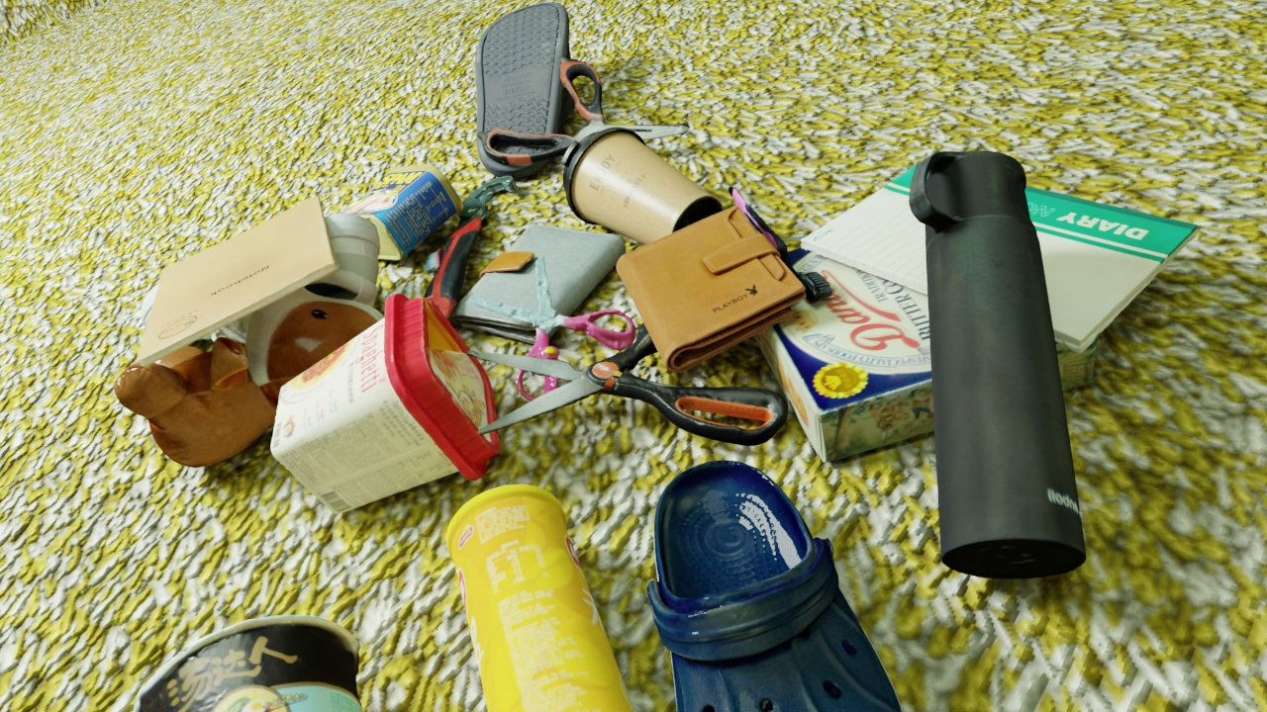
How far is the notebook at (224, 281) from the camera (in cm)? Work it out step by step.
Edges: (140, 347), (333, 251)
True span parallel to the image plane ≈ 16.8 cm
Apparent span = √((333 - 140)² + (347 - 251)²) = 216 px
Focal length ≈ 910 px
Distance from the camera = focal length × true span / apparent span = 910 × 16.8 / 216 = 70.8 cm
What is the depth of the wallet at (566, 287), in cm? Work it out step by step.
Edges: (455, 319), (622, 240)
True span parallel to the image plane ≈ 15.8 cm
Apparent span = √((622 - 455)² + (319 - 240)²) = 185 px
Distance from the camera = focal length × true span / apparent span = 910 × 15.8 / 185 = 77.7 cm
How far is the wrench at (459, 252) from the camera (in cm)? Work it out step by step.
Edges: (505, 175), (438, 309)
True span parallel to the image plane ≈ 13.9 cm
Apparent span = √((505 - 438)² + (309 - 175)²) = 150 px
Distance from the camera = focal length × true span / apparent span = 910 × 13.9 / 150 = 84.3 cm
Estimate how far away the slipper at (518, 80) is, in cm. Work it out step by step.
Edges: (525, 7), (528, 177)
True span parallel to the image plane ≈ 19.3 cm
Apparent span = √((528 - 525)² + (177 - 7)²) = 170 px
Distance from the camera = focal length × true span / apparent span = 910 × 19.3 / 170 = 103.3 cm
